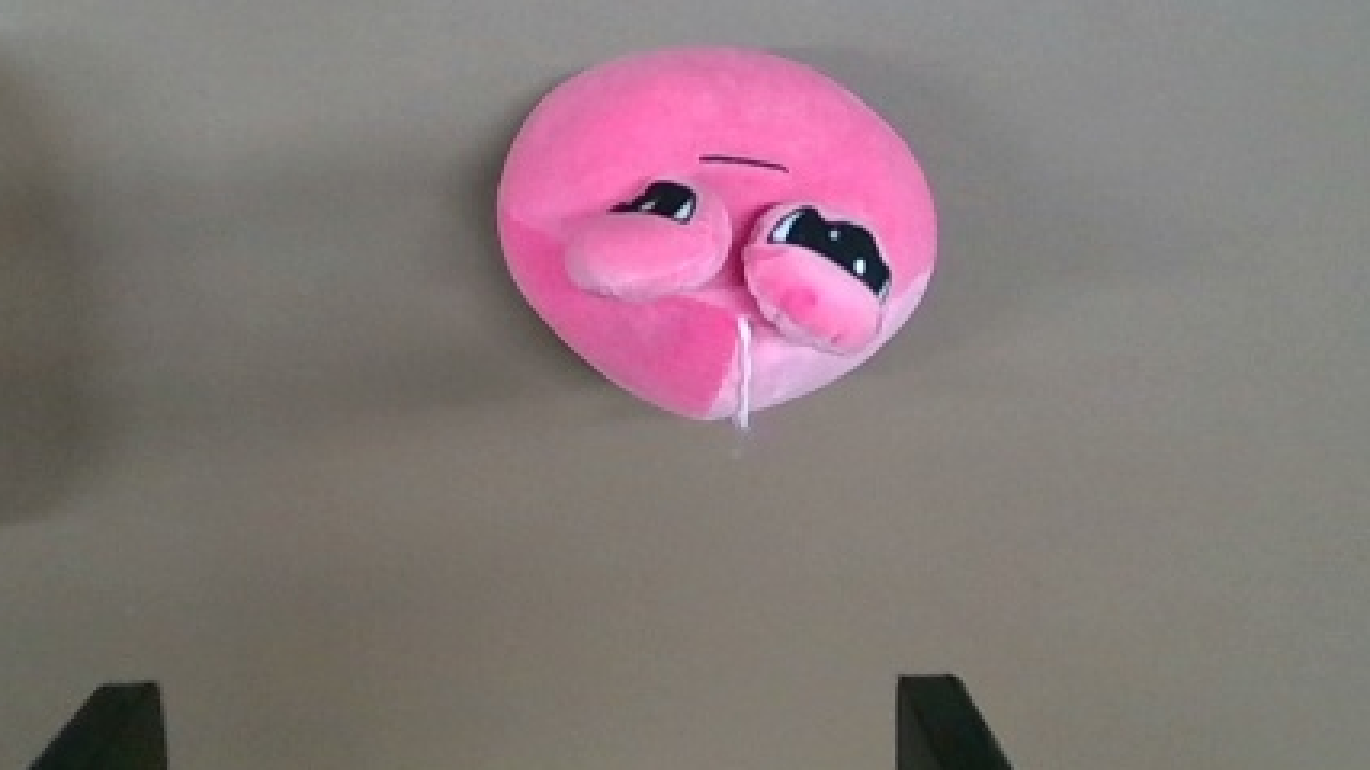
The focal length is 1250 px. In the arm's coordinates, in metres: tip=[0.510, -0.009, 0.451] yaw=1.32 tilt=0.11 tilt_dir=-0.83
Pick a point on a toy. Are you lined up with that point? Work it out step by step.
Toy: pixel (717, 219)
Going straight down, the gripper lands at: (624, 258)
Error right in the image ≈ 0.033 m
Error up in the image ≈ 0.009 m
Image right, in the arm's axes = (cos(yaw), sin(yaw)) = (cos(1.32), sin(1.32)) = (0.248, 0.969)
Image up, in the arm's axes = (-sin(yaw), cos(yaw)) = (-0.969, 0.248)
Move = error right * image right + error up * image up = 0.033 * (0.248, 0.969) + 0.009 * (-0.969, 0.248) = (-0.001, 0.034) m
Goal = tip + move = (0.510, -0.009) + (-0.001, 0.034) = (0.509, 0.025) m
Length of the move = sqrt((-0.001)^2 + 0.034^2) = 0.034 m
Lined up (within 0.02 m)? 0.034 >= 0.02, so no
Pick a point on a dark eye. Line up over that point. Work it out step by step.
Dark eye: pixel (845, 242)
Going straight down, the gripper lands at: (624, 258)
Error right in the image ≈ 0.079 m
Error up in the image ≈ 0.001 m
Image right, in the arm's axes = (cos(yaw), sin(yaw)) = (cos(1.32), sin(1.32)) = (0.248, 0.969)
Image up, in the arm's axes = (-sin(yaw), cos(yaw)) = (-0.969, 0.248)
Move = error right * image right + error up * image up = 0.079 * (0.248, 0.969) + 0.001 * (-0.969, 0.248) = (0.019, 0.077) m
Goal = tip + move = (0.510, -0.009) + (0.019, 0.077) = (0.529, 0.068) m
Length of the move = sqrt(0.019^2 + 0.077^2) = 0.079 m
Lined up already (within 0.02 m)? 0.079 >= 0.02, so no
